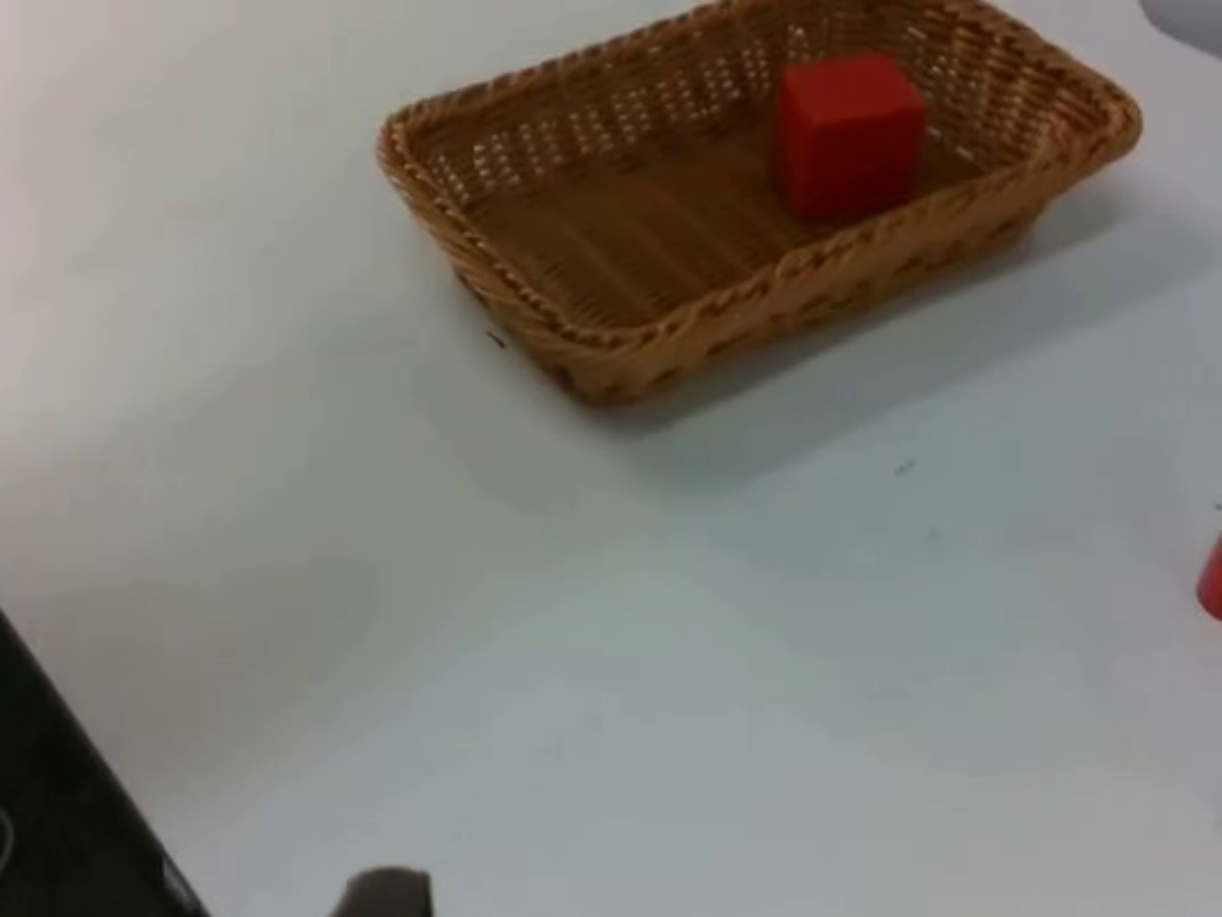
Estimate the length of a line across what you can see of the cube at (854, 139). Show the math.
Physical span ~ 6.4 cm
Opposite edges: (774, 139), (924, 139)
Apparent span = 924 - 774 = 150 px
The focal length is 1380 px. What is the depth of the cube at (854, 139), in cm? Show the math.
Distance = focal length * physical span / apparent span = 1380 * 6.4 / 150 = 58.9 cm
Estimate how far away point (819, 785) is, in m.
0.45
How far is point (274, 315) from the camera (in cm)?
63.1
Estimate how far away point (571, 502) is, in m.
0.54
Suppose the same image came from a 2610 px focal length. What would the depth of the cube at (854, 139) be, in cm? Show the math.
Distance = focal length * physical span / apparent span = 2610 * 6.4 / 150 = 111.4 cm
